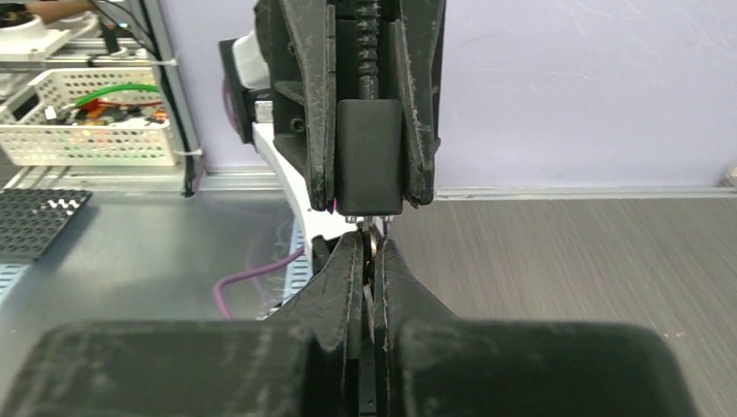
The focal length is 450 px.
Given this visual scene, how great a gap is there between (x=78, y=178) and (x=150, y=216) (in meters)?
0.173

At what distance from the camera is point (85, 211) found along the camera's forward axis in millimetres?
666

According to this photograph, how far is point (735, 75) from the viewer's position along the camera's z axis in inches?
25.47

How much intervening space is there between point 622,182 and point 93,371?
0.892 metres

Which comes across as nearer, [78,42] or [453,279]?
[453,279]

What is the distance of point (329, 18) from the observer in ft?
0.449

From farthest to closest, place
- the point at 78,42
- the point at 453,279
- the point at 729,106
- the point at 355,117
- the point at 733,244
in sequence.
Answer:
the point at 78,42, the point at 729,106, the point at 733,244, the point at 453,279, the point at 355,117

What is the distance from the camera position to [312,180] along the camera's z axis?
0.384ft

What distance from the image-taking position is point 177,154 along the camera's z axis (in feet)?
2.454

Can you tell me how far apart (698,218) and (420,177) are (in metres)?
0.730

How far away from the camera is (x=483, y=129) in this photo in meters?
0.711

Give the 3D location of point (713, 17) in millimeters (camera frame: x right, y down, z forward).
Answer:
(475, -263, 589)

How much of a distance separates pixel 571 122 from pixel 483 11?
24.1cm

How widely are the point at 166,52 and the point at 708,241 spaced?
0.800 metres

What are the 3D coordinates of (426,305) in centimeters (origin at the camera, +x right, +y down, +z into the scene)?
(1.2, 1.9, 8.9)

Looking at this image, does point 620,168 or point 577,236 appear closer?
point 577,236

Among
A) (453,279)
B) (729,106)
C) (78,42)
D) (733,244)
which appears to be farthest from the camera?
(78,42)

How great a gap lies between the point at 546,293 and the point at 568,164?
0.297 metres

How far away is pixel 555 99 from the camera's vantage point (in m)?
0.674

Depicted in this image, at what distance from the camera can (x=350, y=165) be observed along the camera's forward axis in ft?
0.377

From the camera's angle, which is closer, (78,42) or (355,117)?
(355,117)

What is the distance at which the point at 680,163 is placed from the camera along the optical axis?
75.7cm

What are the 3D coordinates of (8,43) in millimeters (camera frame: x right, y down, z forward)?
(-815, -373, 1012)
